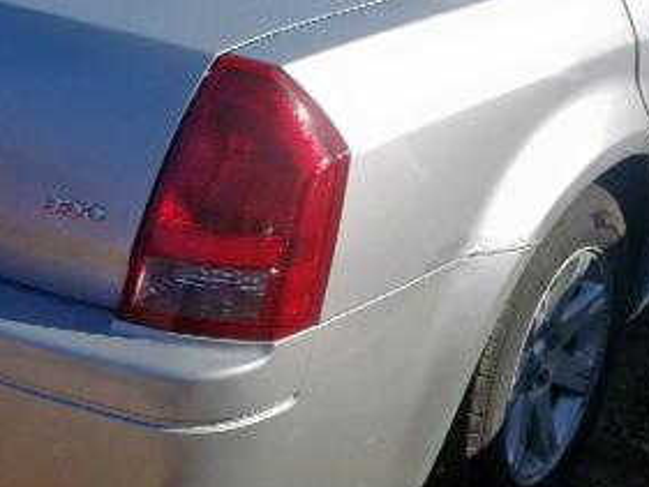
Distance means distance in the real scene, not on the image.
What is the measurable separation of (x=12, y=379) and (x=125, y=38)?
540mm

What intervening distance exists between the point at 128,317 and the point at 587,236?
114cm

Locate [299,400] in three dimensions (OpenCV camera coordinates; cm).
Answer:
(-4, 24, 194)

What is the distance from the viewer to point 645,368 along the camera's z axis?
12.0ft

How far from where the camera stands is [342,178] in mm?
1899

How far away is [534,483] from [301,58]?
1.29 m

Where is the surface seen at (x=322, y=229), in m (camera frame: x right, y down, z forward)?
(0.00, -0.02, 1.89)

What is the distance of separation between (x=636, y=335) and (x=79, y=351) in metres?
2.37

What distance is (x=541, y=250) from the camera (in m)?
2.45

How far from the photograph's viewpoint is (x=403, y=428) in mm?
2196

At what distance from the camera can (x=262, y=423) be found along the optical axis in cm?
189

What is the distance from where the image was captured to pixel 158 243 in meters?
1.84

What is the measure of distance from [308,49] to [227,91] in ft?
0.53

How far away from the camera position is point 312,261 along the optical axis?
6.21 feet

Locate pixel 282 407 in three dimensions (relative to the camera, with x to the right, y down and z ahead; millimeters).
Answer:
(-63, 244, 1919)

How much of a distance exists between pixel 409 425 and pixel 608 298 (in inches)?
34.3

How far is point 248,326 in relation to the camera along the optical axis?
1.87 m

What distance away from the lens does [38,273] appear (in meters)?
1.91
